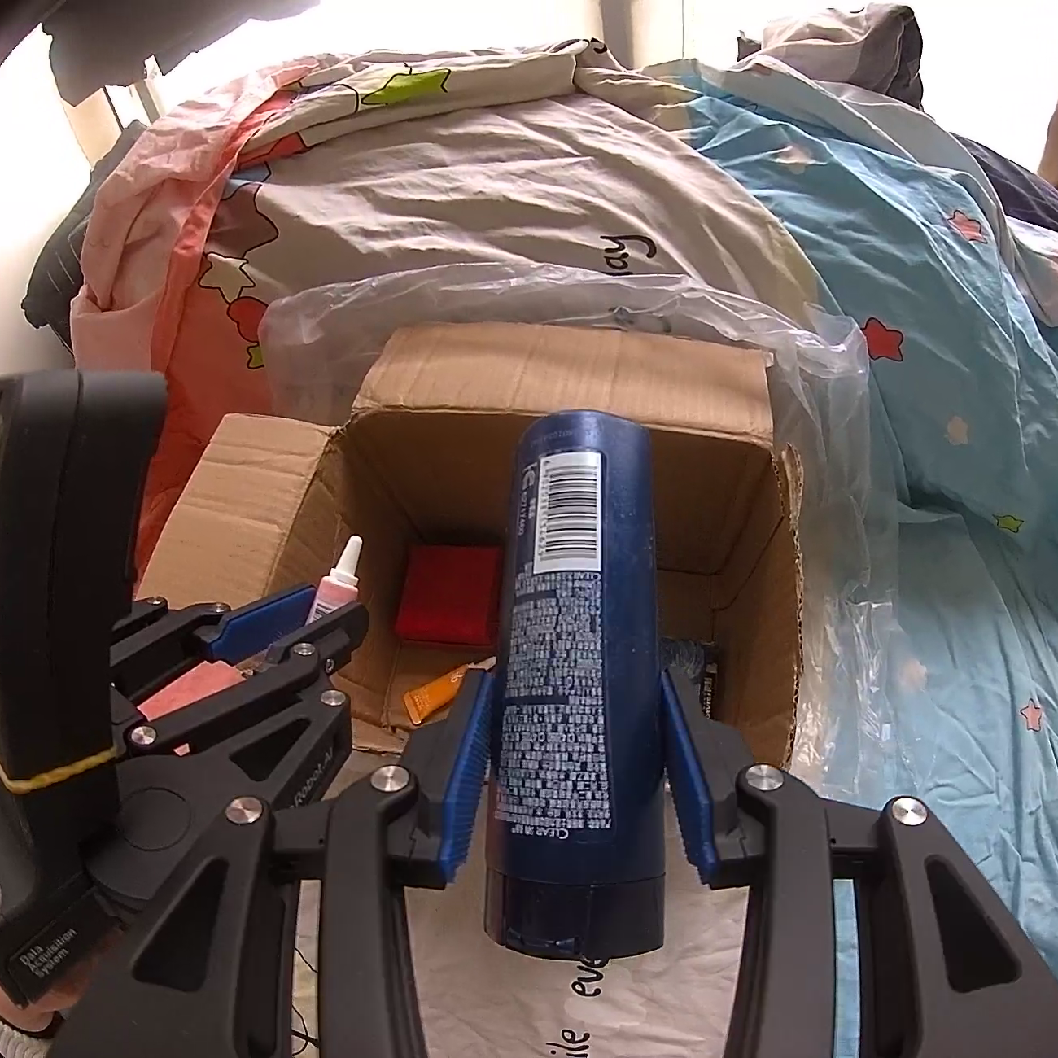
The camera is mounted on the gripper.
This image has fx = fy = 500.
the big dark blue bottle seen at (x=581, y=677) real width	1.4 in.
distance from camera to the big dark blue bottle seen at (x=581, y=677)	3.9 in.
